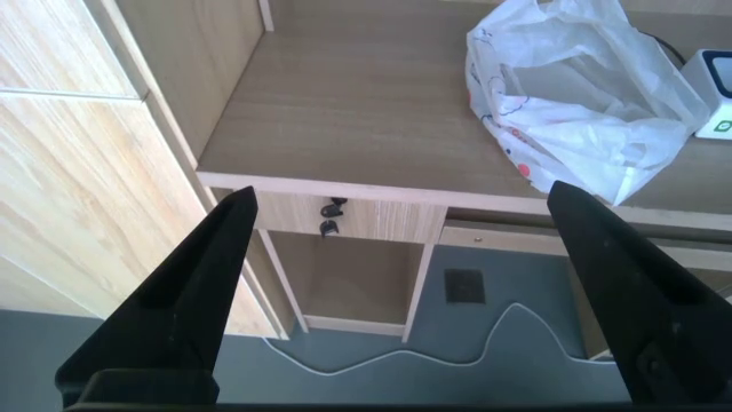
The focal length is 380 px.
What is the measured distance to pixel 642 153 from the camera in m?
0.405

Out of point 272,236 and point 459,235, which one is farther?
point 272,236

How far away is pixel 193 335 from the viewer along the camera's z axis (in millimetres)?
88

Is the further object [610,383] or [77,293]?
[610,383]

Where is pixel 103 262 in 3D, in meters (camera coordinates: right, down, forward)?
(-0.483, 0.084, 0.693)

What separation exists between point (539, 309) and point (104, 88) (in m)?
1.132

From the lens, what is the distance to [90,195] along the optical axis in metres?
0.519

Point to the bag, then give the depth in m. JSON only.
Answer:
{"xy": [572, 93], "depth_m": 0.566}

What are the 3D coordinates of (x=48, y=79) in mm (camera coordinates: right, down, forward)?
(-310, -134, 368)

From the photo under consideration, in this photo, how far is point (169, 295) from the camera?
0.085m

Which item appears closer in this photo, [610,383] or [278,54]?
[278,54]

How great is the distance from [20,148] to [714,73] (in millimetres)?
886

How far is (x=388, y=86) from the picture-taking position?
1.887 feet

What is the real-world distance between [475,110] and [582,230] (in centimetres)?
44.9

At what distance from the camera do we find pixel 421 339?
106.3 centimetres

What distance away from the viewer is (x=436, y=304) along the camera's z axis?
1.119 metres

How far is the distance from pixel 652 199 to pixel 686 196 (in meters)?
0.046

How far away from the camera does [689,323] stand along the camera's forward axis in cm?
7.5
